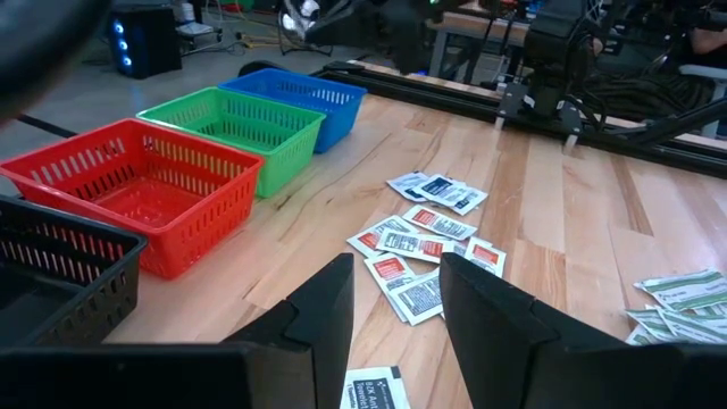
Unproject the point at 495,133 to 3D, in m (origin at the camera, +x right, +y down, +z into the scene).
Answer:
(0.194, -0.111, 0.550)

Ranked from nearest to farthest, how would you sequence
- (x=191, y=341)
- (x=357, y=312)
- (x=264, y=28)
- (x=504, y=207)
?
1. (x=191, y=341)
2. (x=357, y=312)
3. (x=504, y=207)
4. (x=264, y=28)

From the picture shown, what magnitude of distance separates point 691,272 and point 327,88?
440 mm

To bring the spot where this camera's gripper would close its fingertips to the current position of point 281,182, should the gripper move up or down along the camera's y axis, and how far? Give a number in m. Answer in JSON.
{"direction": "up", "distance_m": 0.044}

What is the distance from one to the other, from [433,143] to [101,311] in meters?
0.41

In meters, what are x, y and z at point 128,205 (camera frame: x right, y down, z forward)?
(-0.208, -0.002, 0.321)

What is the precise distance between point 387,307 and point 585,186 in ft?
1.05

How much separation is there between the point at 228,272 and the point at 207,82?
3370mm

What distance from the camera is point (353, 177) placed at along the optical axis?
1.318 feet

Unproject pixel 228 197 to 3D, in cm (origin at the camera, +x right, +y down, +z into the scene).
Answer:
(-10.2, -0.8, 27.4)

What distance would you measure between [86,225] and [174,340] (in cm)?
8.7

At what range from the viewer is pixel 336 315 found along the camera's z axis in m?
0.07

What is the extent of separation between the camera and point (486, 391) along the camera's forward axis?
0.249ft

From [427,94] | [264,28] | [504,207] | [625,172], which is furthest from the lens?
[264,28]

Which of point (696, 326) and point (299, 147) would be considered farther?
point (299, 147)

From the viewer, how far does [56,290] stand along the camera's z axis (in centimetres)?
24.3

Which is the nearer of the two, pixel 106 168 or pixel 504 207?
pixel 106 168

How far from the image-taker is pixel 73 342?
0.19m

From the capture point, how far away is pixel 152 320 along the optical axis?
23.1cm

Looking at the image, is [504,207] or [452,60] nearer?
[504,207]

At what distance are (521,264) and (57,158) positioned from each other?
38.6cm

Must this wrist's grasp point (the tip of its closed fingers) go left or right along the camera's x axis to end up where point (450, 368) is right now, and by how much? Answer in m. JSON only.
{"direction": "right", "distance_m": 0.042}

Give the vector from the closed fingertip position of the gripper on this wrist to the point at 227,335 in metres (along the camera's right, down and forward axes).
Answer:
(-0.096, 0.061, 0.119)

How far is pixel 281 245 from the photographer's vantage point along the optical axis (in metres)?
0.30

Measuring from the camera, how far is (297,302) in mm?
73

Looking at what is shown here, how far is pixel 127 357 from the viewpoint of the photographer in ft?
0.11

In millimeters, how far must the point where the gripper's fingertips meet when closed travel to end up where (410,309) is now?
158
